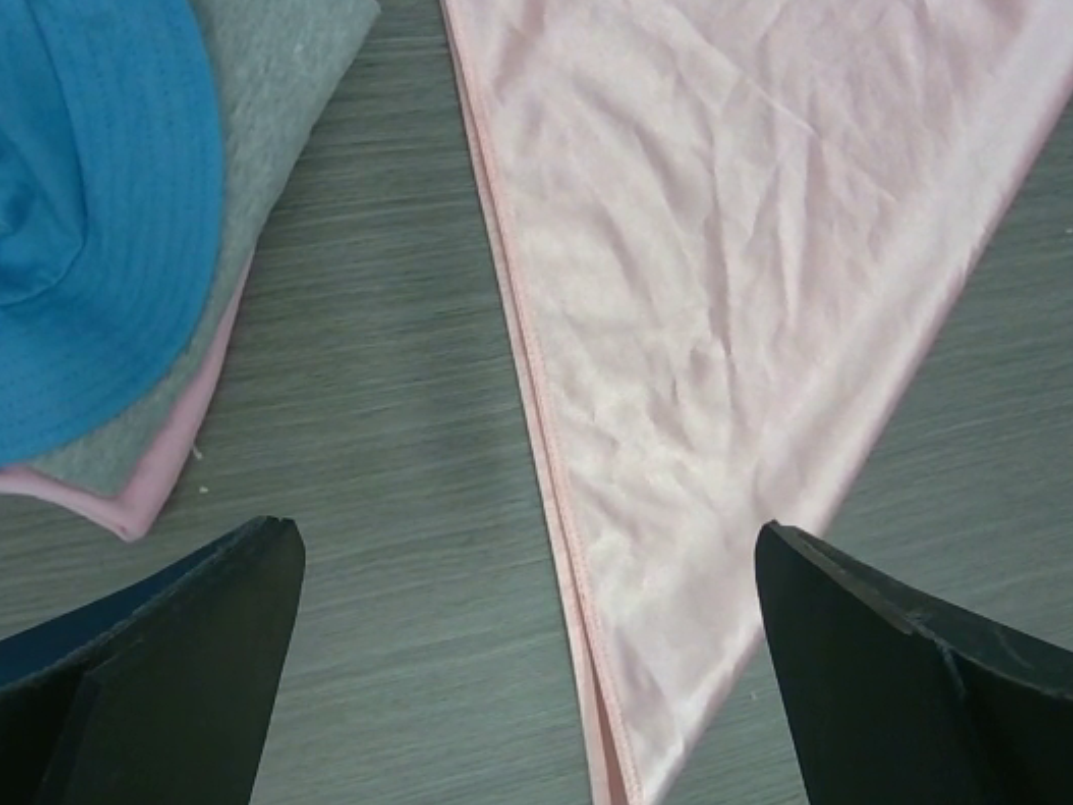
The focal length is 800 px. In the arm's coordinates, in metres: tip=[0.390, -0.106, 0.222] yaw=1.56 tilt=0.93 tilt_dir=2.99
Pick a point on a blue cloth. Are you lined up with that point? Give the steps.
Blue cloth: pixel (58, 129)
Going straight down, the gripper lands at: (447, 499)
Error right in the picture ≈ -0.135 m
Error up in the picture ≈ 0.128 m
Picture right, in the arm's axes = (cos(yaw), sin(yaw)) = (cos(1.56), sin(1.56)) = (0.011, 1.000)
Picture up, in the arm's axes = (-sin(yaw), cos(yaw)) = (-1.000, 0.011)
Move = error right × picture right + error up × picture up = -0.135 × (0.011, 1.000) + 0.128 × (-1.000, 0.011) = (-0.129, -0.134) m
Target = tip + move = (0.390, -0.106) + (-0.129, -0.134) = (0.261, -0.240) m
Distance to move = √((-0.129)² + (-0.134)²) = 0.186 m
Lined up (within 0.02 m)? 0.186 ≥ 0.02, so no
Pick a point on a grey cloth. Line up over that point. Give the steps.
Grey cloth: pixel (284, 17)
Going straight down, the gripper lands at: (447, 499)
Error right in the picture ≈ -0.064 m
Error up in the picture ≈ 0.176 m
Picture right, in the arm's axes = (cos(yaw), sin(yaw)) = (cos(1.56), sin(1.56)) = (0.011, 1.000)
Picture up, in the arm's axes = (-sin(yaw), cos(yaw)) = (-1.000, 0.011)
Move = error right × picture right + error up × picture up = -0.064 × (0.011, 1.000) + 0.176 × (-1.000, 0.011) = (-0.177, -0.062) m
Target = tip + move = (0.390, -0.106) + (-0.177, -0.062) = (0.213, -0.168) m
Distance to move = √((-0.177)² + (-0.062)²) = 0.188 m
Already lined up (within 0.02 m)? 0.188 ≥ 0.02, so no
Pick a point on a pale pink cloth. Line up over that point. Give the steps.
Pale pink cloth: pixel (754, 153)
Going straight down, the gripper lands at: (447, 499)
Error right in the picture ≈ 0.142 m
Error up in the picture ≈ 0.162 m
Picture right, in the arm's axes = (cos(yaw), sin(yaw)) = (cos(1.56), sin(1.56)) = (0.011, 1.000)
Picture up, in the arm's axes = (-sin(yaw), cos(yaw)) = (-1.000, 0.011)
Move = error right × picture right + error up × picture up = 0.142 × (0.011, 1.000) + 0.162 × (-1.000, 0.011) = (-0.160, 0.144) m
Target = tip + move = (0.390, -0.106) + (-0.160, 0.144) = (0.230, 0.038) m
Distance to move = √((-0.160)² + 0.144²) = 0.215 m
Already lined up (within 0.02 m)? 0.215 ≥ 0.02, so no
